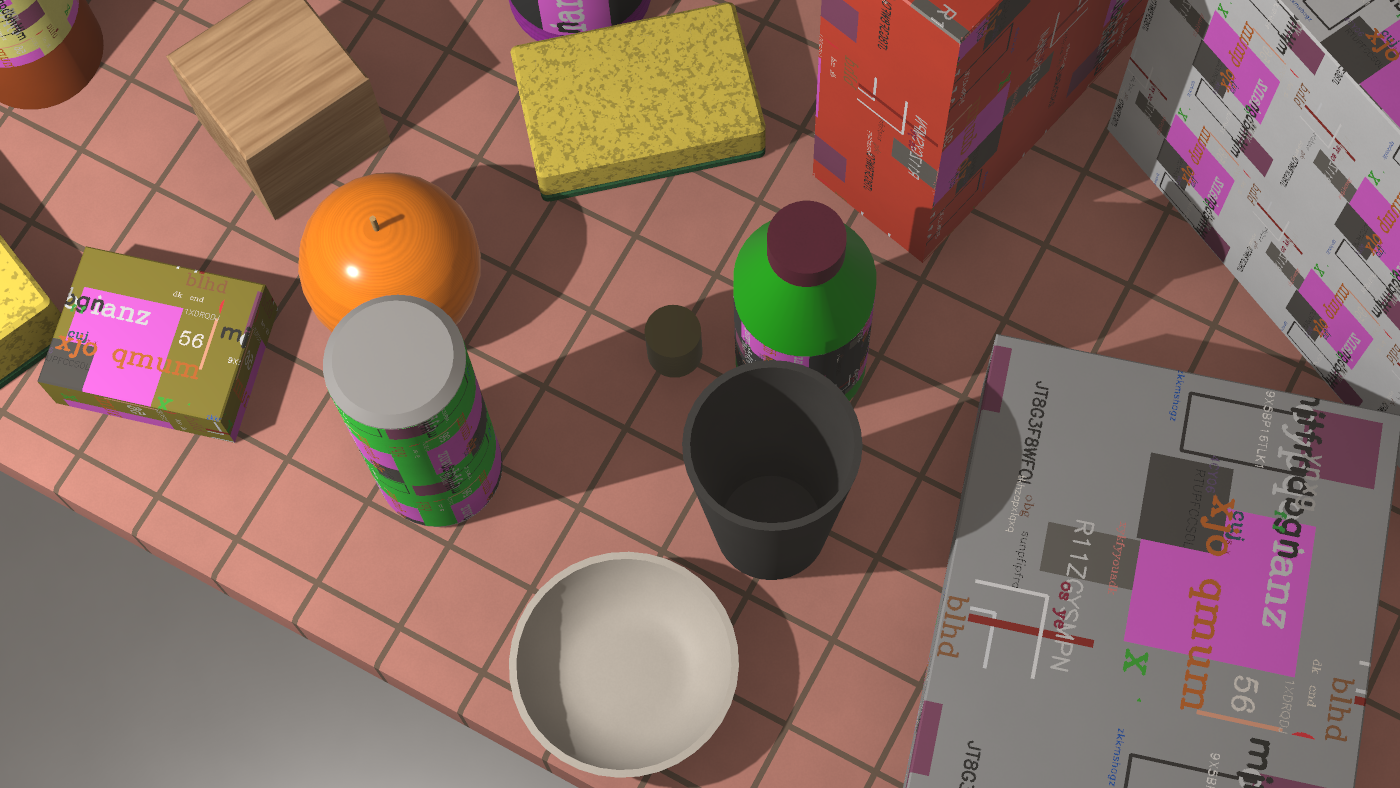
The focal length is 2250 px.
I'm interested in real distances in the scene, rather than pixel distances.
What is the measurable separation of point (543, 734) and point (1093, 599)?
0.222m

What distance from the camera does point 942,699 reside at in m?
0.855

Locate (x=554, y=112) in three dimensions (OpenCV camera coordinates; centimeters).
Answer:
(-6.3, -12.2, 97.9)

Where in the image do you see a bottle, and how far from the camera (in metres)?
(806, 294), 0.857 metres

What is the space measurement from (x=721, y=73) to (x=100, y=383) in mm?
296

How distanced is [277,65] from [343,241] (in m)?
0.091

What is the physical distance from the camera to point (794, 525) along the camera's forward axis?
2.724ft

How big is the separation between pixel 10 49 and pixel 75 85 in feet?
0.166

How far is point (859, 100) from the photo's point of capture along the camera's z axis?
0.896 meters

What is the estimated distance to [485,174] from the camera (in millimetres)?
1000

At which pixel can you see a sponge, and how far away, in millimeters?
(639, 101), 979 millimeters

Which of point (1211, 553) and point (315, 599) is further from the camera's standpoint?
point (315, 599)

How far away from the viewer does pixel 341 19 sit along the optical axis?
1.029 meters

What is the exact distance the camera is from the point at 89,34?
39.59 inches

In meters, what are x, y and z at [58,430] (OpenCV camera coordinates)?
(-0.275, 0.016, 0.964)

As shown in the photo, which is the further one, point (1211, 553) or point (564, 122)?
point (564, 122)

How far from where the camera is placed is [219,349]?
0.944 m

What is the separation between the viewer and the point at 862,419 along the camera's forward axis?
0.956 metres

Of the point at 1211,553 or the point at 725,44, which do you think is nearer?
the point at 1211,553
